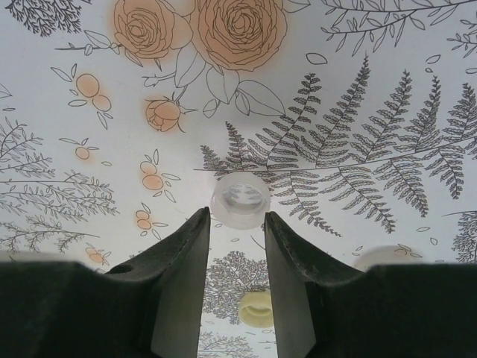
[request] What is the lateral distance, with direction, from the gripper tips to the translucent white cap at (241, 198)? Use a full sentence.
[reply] To line the gripper up with the translucent white cap at (241, 198), it needs to move 0.2 centimeters to the right.
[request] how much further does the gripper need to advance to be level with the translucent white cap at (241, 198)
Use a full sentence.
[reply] The approach-axis offset between the TCP and the translucent white cap at (241, 198) is 1.9 centimeters.
